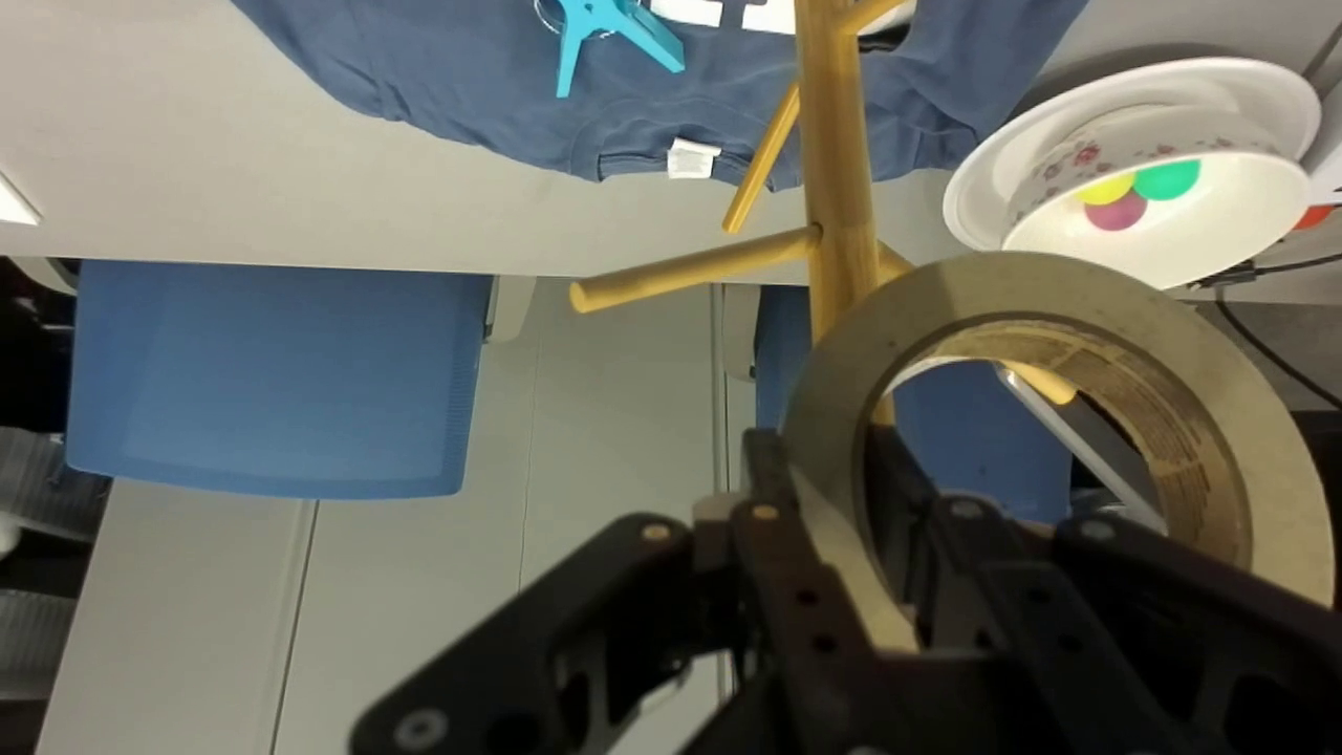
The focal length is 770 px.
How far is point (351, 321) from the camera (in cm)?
97.1
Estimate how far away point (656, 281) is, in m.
0.235
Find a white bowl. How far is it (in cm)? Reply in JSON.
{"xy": [1199, 232], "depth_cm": 55.9}
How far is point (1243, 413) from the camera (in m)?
0.159
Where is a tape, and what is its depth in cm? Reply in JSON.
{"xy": [1041, 310], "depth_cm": 16.9}
